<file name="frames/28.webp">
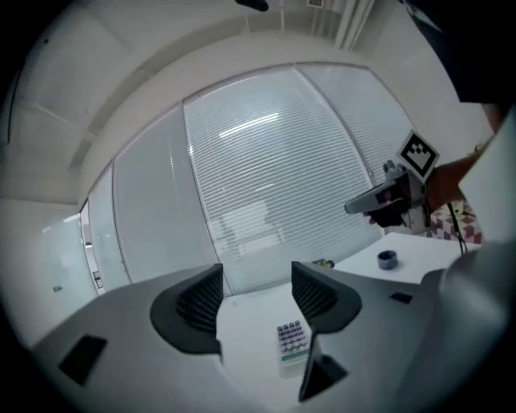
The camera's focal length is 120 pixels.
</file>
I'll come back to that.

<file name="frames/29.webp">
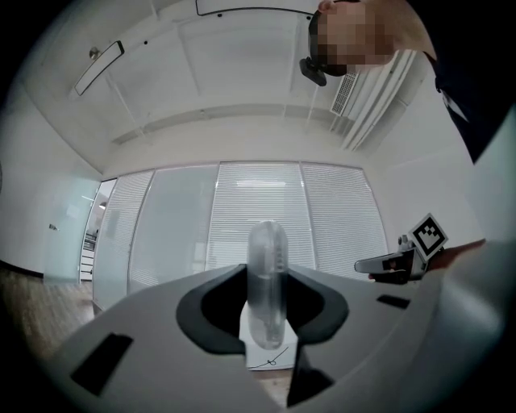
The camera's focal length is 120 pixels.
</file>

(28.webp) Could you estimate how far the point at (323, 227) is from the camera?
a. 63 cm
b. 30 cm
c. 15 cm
a.
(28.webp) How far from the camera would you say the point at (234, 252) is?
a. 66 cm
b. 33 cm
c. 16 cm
a.
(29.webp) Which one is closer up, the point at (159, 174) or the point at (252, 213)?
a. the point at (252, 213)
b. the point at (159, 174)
a.
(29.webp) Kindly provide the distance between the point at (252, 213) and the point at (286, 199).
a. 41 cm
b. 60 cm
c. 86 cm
a.
